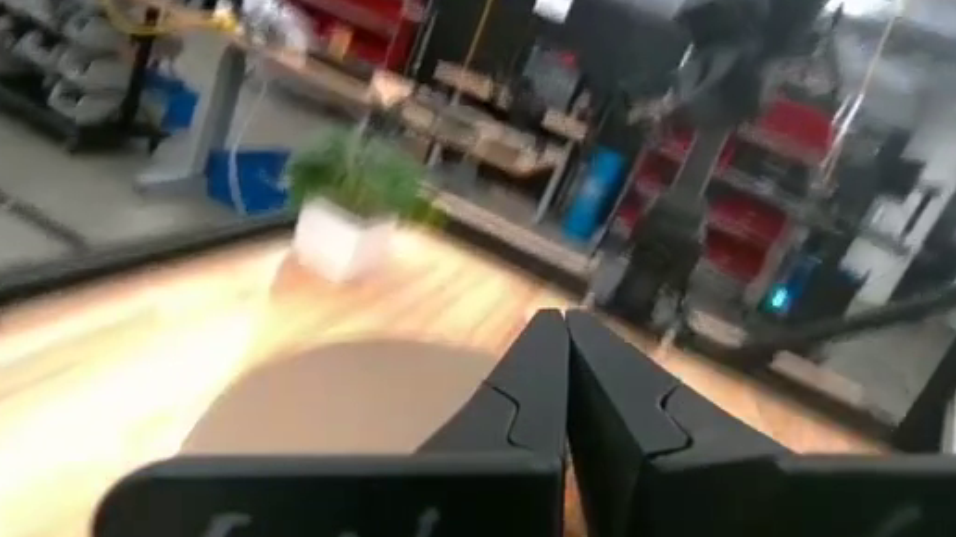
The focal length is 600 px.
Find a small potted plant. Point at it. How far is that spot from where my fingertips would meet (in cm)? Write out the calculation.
Where the fingertips would meet: at (566, 341), depth ≈ 11.0 cm
Small potted plant: at (354, 178), depth ≈ 50.5 cm
Ahead = object depth - fingertip depth = 50.5 - 11.0 = 39.5 cm
Right of the fingertips ≈ -14.1 cm
Down from the fingertips ≈ -6.8 cm
Total distance = sqrt(ahead^2 + right^2 + down^2) = sqrt(39.5^2 + (-14.1)^2 + (-6.8)^2) = 42.5 cm
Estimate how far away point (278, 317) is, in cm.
47.0
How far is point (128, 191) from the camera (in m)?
2.536
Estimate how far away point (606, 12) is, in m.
4.810
